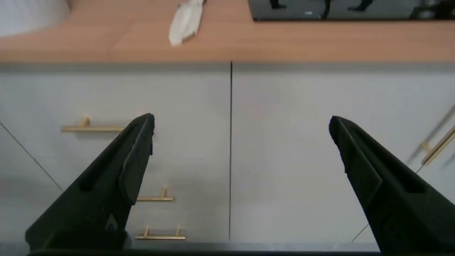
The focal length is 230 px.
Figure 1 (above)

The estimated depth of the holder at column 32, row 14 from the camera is 34.3 cm.
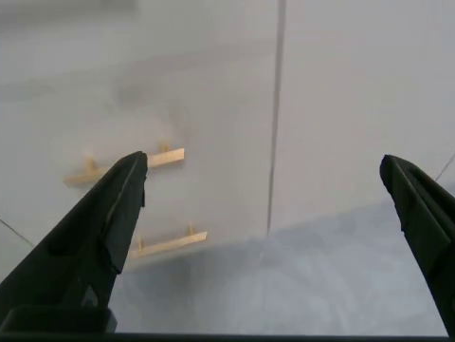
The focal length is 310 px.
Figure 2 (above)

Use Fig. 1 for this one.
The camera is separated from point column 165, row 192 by 59.1 cm.
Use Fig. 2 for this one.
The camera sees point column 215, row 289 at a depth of 70.1 cm.
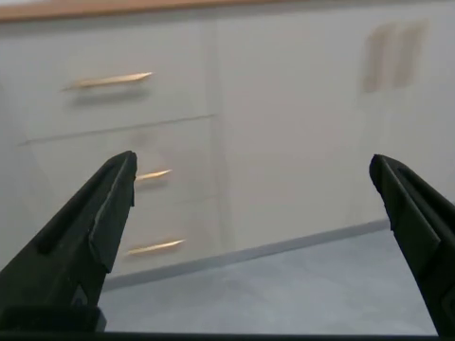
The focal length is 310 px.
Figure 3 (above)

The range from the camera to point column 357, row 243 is 101.9 cm.
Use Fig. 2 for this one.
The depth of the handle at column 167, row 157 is 42.8 cm.
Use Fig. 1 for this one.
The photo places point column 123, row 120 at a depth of 39.6 cm.
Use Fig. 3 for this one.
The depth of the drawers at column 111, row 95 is 61.7 cm.
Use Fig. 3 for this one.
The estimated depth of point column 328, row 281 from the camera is 91.6 cm.
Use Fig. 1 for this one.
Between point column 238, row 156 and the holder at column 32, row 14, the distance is 41.3 cm.
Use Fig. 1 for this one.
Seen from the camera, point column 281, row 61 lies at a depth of 31.6 cm.
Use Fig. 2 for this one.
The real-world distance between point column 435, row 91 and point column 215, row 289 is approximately 57.9 cm.
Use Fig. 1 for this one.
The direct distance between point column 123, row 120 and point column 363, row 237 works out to 89.1 cm.
